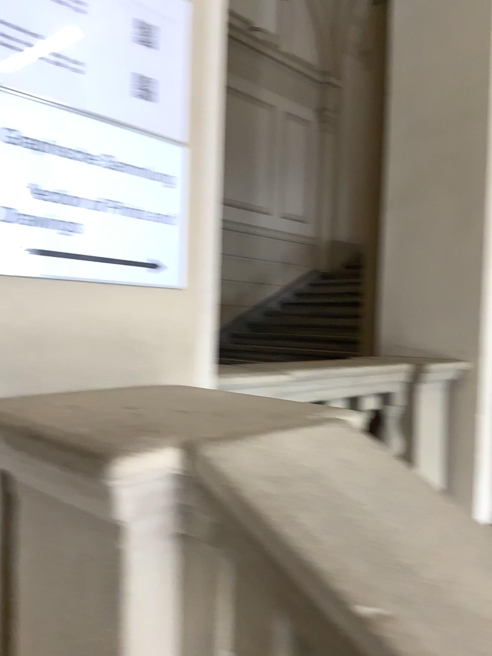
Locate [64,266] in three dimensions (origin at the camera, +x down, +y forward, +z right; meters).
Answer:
(-0.11, 1.09, -0.33)

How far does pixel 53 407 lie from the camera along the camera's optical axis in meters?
0.78

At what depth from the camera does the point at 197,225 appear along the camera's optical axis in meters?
1.19

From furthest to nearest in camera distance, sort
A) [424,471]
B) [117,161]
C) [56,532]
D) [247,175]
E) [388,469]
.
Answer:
[424,471] > [247,175] > [117,161] > [56,532] > [388,469]

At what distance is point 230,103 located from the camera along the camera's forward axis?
1.24m

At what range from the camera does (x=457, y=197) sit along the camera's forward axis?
2.97m

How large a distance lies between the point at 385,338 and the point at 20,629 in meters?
2.50

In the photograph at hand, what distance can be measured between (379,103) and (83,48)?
232cm

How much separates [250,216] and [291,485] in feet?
2.67

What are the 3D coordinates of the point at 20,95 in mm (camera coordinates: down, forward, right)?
(-395, 1001, -383)

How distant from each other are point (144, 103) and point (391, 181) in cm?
208

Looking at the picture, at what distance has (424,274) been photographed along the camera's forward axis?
2917mm

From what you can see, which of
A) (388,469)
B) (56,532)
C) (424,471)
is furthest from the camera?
(424,471)

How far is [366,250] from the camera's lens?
120 inches

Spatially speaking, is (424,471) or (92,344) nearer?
(92,344)

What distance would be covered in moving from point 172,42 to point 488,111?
2.03 metres

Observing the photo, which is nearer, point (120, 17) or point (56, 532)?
point (56, 532)

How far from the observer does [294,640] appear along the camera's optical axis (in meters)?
0.68

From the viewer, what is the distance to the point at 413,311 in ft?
9.63

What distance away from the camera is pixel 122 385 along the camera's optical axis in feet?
3.66

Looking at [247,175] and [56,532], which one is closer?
[56,532]

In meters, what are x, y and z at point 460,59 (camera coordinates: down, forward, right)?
(-1.33, 2.92, 1.06)

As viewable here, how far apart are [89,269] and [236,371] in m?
0.52
